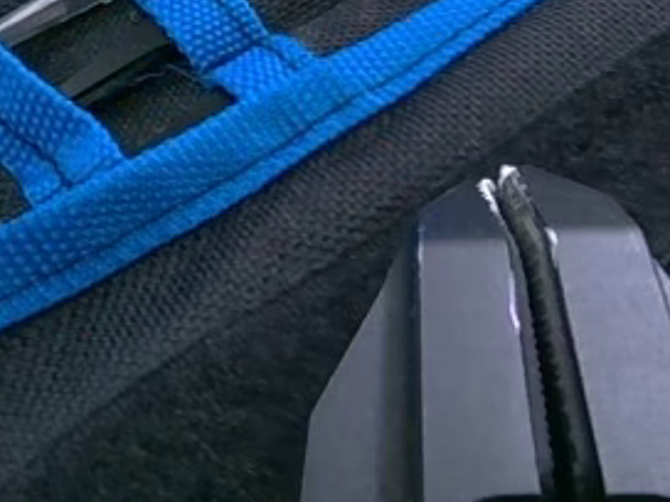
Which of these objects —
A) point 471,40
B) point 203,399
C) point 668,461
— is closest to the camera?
point 668,461

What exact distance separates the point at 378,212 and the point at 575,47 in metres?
0.036

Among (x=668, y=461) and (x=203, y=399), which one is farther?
(x=203, y=399)

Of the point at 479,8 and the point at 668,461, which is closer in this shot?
the point at 668,461

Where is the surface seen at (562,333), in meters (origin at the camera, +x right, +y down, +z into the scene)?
(0.015, 0.005, 0.065)

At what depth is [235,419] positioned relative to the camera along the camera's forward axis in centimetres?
9.3

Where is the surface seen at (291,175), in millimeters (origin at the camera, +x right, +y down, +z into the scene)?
(-5, -8, 107)

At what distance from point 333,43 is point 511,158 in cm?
3.6

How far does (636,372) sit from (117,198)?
2.42 inches

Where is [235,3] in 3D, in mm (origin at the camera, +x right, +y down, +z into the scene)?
(-14, -34, 132)

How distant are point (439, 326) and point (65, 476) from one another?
0.042 meters

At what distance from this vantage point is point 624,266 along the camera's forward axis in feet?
0.228

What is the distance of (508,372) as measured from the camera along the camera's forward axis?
6.1 centimetres

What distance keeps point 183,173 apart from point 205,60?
29mm

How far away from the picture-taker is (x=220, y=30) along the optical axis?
0.427 feet

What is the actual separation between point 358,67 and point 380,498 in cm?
7.1

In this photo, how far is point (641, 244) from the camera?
2.83 inches

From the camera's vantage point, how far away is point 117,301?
0.323 ft

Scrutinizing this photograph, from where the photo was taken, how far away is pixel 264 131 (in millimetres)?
114

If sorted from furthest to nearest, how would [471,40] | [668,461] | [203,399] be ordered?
[471,40], [203,399], [668,461]

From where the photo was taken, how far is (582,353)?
0.062m

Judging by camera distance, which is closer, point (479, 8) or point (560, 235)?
point (560, 235)

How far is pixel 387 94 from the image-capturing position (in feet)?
0.381
